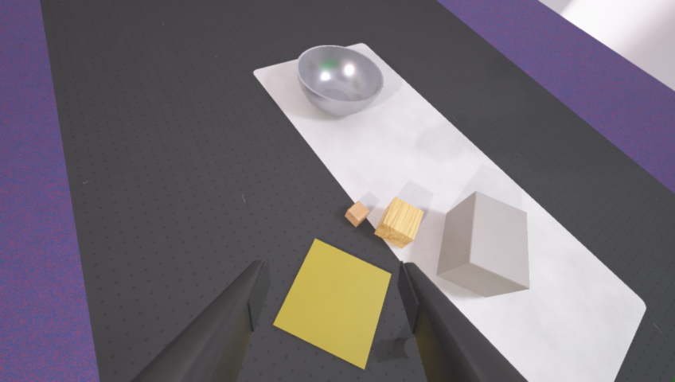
the camera and the point at (x=228, y=34) more than 0.3 metres apart?
Options: No | Yes
Yes
I'd like the distance from the camera to the block at (x=399, y=223).
Options: 0.14 metres | 0.29 metres
0.29 metres
What's the depth of the bowl at (x=338, y=79) in this frame?
Options: 0.10 metres | 0.21 metres | 0.05 metres | 0.44 metres
0.44 metres
How far does the camera sit from the point at (x=384, y=107)?
Options: 1.01 metres | 0.44 metres | 1.53 metres | 0.67 metres
0.44 metres
i need the depth for the tile at (x=335, y=302)
Options: 0.27 metres | 0.15 metres | 0.49 metres
0.27 metres
